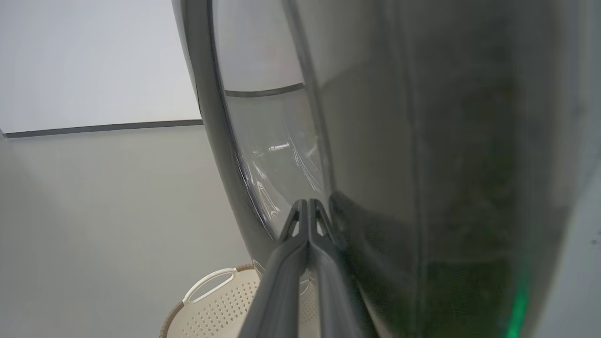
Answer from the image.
(1) How much deeper does the spot at pixel (83, 244) sit in the image than the spot at pixel (96, 298) in mm? A rough figure will do.
Solution: 135
(2) Give me the range from the camera to the spot at pixel (196, 257). Report lengths in mm. A rough figure will do.
Solution: 631
(3) please estimate depth for the spot at pixel (120, 248)
Report lengths in mm. A rough figure will do.
Solution: 656
(4) Quick one: depth of the spot at pixel (130, 233) in mm? A rough figure will do.
Solution: 703
(5) Give me the depth of the spot at pixel (49, 290). Report lengths in mm. A rough figure will do.
Solution: 543
(6) Estimate the distance between the camera and the spot at pixel (135, 260). Report lengths in mm. A rough figure will do.
Solution: 622
